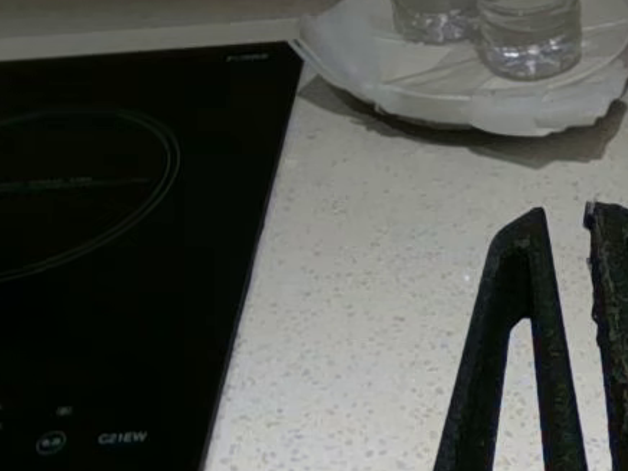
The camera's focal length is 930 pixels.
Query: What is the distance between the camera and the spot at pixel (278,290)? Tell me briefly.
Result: It's 0.50 m away.
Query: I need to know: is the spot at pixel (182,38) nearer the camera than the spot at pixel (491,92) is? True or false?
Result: false
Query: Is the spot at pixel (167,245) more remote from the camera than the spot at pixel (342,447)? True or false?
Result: true
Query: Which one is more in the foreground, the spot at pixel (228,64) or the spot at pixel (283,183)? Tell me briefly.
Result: It's the spot at pixel (283,183).
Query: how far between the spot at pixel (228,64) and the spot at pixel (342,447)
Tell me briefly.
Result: About 0.38 m apart.
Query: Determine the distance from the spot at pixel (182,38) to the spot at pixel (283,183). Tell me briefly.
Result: About 0.23 m, straight-line.
